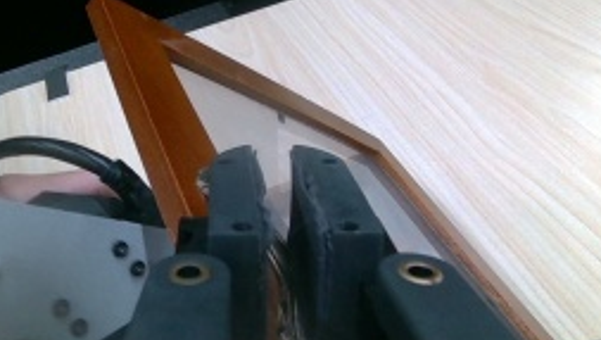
* **the spot at pixel (421,215) camera range:** 31.3cm
* **farther item, the spot at pixel (248,255) vs the spot at pixel (500,179):** The spot at pixel (500,179)
* **the spot at pixel (431,86) camera depth:** 43.9cm
* **the spot at pixel (502,265) vs the spot at pixel (8,315) farther:** The spot at pixel (502,265)
* **range to the spot at pixel (160,307):** 6.4cm
